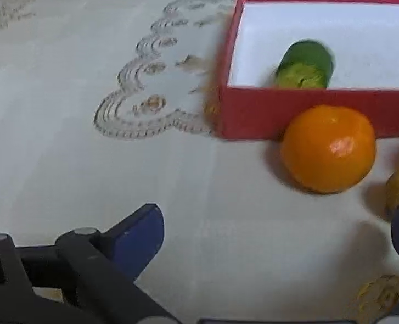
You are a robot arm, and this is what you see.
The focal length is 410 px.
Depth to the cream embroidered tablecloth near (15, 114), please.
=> roughly 28.7 cm
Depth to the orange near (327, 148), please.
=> roughly 17.4 cm
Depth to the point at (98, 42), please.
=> roughly 37.9 cm
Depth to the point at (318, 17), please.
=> roughly 35.2 cm
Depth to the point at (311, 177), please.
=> roughly 18.0 cm
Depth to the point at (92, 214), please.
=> roughly 19.8 cm
